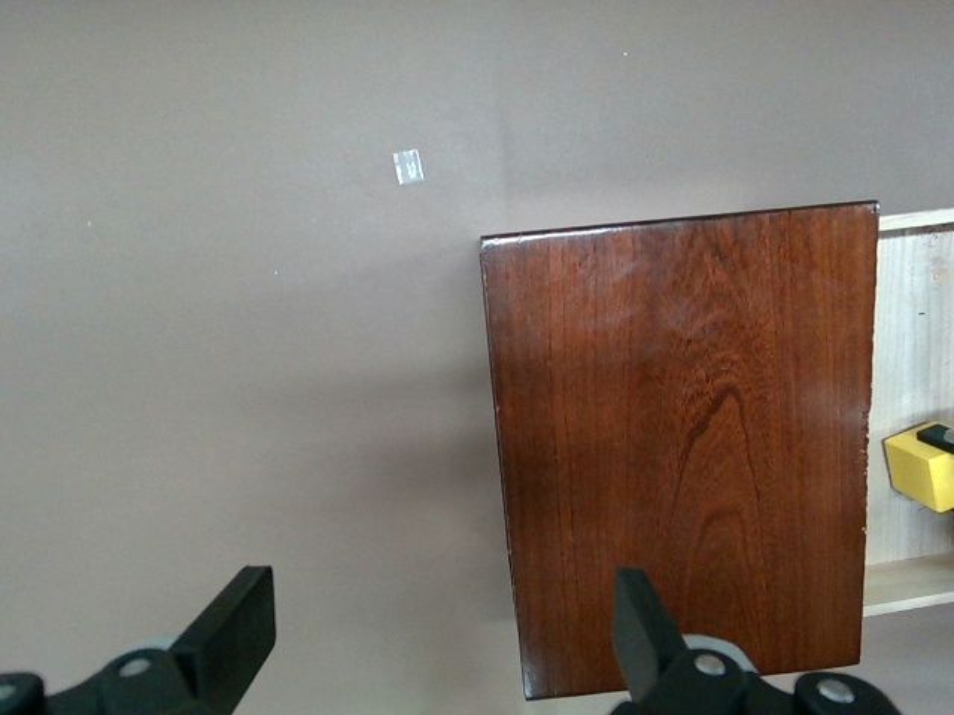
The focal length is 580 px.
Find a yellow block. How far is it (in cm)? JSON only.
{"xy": [921, 468], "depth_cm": 46.1}
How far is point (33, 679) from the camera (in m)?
0.107
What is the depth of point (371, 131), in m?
0.542
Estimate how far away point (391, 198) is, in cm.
55.5
